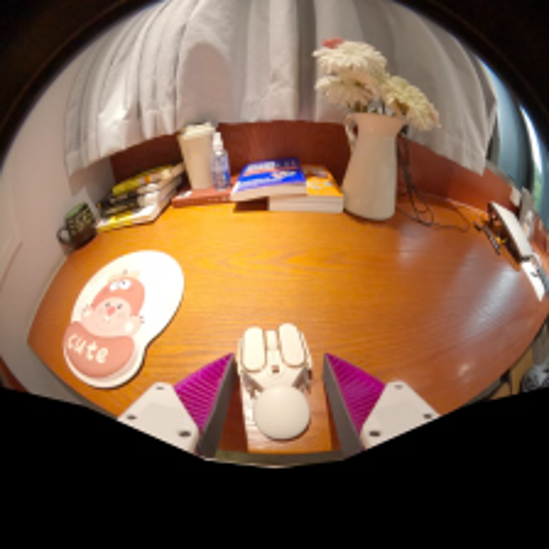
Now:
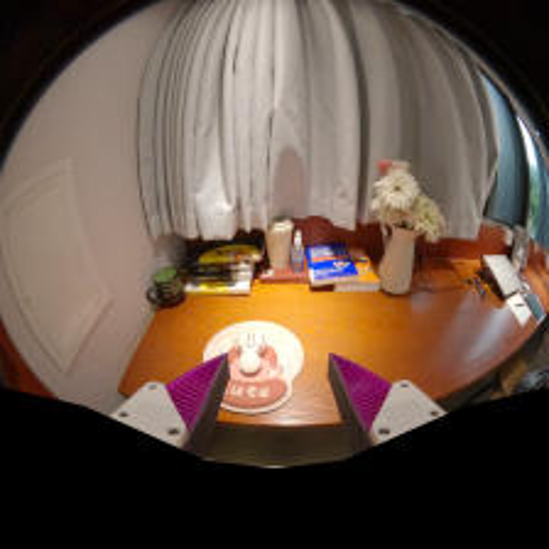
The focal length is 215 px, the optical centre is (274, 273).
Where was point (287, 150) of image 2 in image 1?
[201, 46]
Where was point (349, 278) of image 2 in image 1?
[290, 188]
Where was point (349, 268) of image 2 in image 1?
[293, 177]
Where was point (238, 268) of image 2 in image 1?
[146, 190]
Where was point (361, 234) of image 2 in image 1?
[322, 146]
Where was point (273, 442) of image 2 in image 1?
hidden
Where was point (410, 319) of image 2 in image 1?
[394, 256]
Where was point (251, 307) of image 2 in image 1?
[149, 236]
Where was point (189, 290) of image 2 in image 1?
[100, 226]
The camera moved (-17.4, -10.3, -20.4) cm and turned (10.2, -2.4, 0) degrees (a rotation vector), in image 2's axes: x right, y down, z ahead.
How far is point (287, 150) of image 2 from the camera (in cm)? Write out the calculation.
Match in image 1: (201, 46)
Lens distortion: too large to triangulate
Depth by eye ~ 48.7 cm
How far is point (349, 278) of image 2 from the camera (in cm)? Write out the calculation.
Match in image 1: (290, 188)
Lens distortion: too large to triangulate
Depth by eye ~ 60.2 cm
